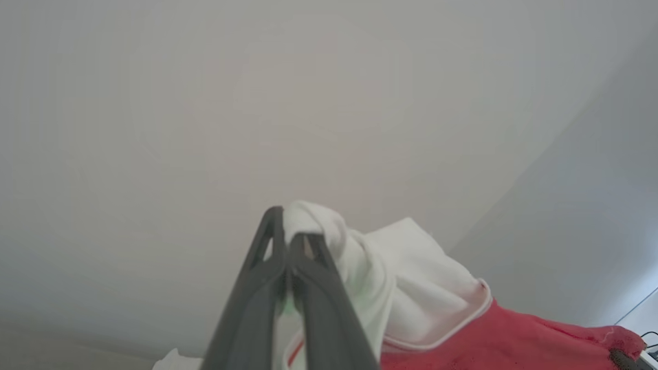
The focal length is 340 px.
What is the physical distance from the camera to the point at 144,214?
1.248 feet

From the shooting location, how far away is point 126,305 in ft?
1.408

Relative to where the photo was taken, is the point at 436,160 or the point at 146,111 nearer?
the point at 146,111

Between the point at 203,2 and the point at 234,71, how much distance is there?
73 millimetres

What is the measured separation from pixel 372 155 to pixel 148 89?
0.280 metres

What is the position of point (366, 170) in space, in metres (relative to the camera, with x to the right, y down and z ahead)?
(0.050, -0.021, 0.459)

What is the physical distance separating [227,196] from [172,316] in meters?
0.203

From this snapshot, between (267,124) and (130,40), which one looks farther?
(267,124)

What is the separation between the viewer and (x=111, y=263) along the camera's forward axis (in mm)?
393

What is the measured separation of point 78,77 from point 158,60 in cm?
7.7

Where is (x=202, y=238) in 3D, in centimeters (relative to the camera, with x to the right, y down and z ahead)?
(-16.2, 6.9, 42.3)

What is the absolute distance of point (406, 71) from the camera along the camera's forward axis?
1.332 feet

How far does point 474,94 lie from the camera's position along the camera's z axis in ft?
1.503

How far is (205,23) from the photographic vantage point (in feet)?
1.021

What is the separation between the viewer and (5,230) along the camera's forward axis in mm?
329

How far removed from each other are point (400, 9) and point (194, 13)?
0.735 feet

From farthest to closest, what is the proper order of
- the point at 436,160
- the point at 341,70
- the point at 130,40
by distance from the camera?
the point at 436,160 > the point at 341,70 > the point at 130,40

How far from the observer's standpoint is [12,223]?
329 millimetres

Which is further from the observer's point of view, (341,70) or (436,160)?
(436,160)

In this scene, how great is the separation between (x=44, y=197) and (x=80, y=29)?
0.186 metres

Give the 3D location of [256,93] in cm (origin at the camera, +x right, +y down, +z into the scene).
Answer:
(-8.1, -10.2, 36.1)

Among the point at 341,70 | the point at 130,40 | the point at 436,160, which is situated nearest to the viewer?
the point at 130,40

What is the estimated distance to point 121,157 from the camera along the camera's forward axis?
1.116ft
